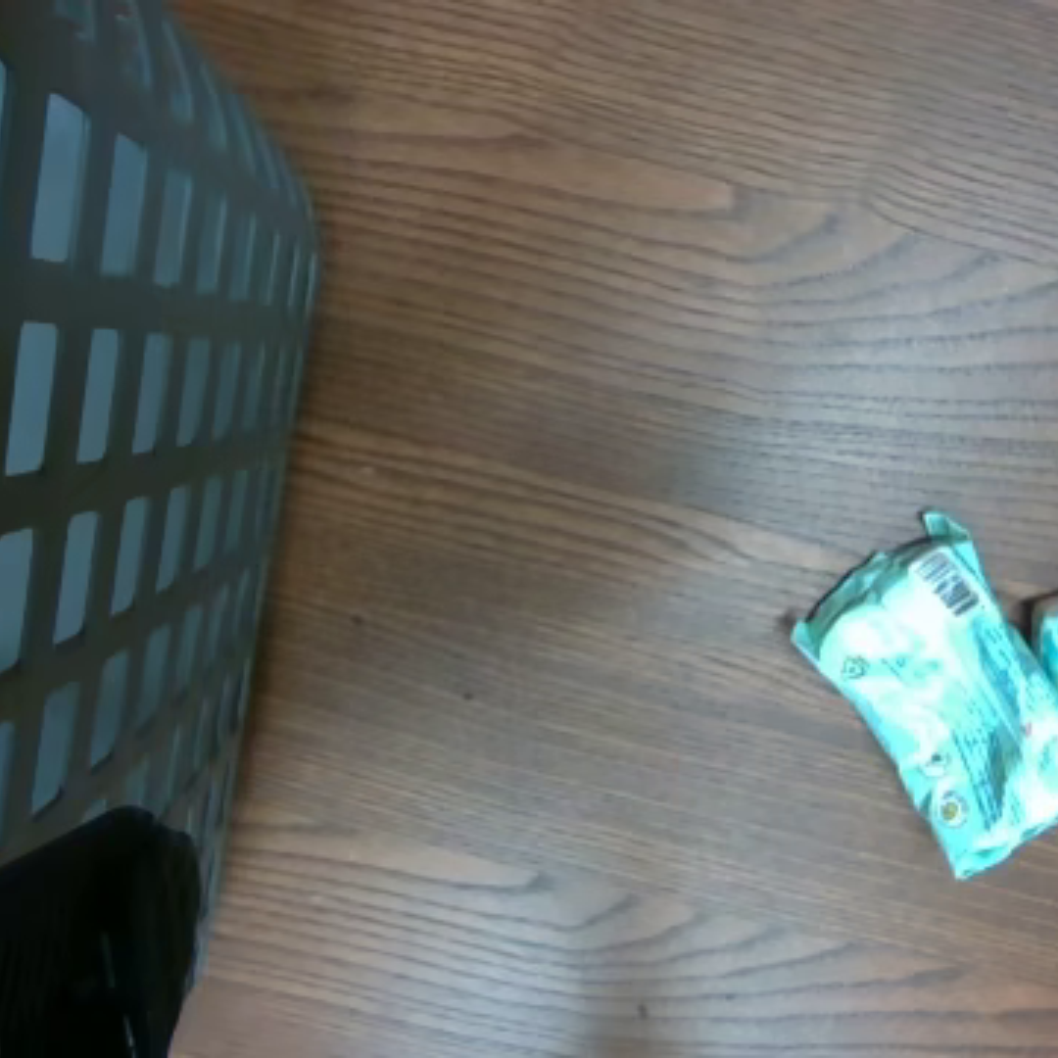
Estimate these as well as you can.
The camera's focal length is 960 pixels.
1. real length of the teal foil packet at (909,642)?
roughly 4.6 inches
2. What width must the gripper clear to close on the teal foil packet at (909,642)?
roughly 2.5 inches
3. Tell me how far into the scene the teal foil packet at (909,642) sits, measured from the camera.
roughly 14.1 inches
